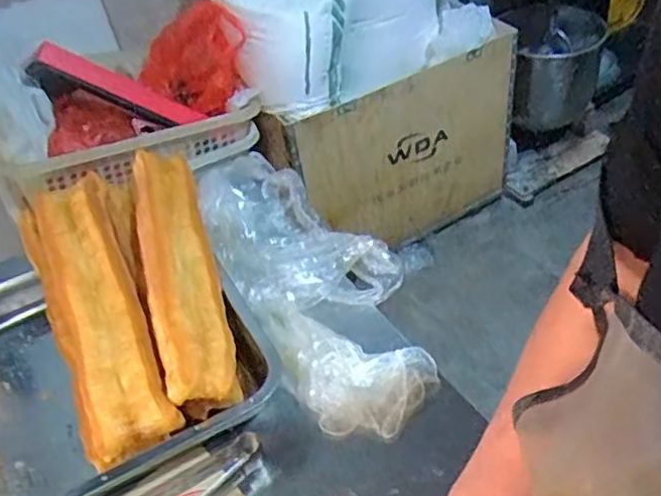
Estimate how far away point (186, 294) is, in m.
0.57
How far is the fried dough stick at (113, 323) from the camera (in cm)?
56.5
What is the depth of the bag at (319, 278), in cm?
65.0
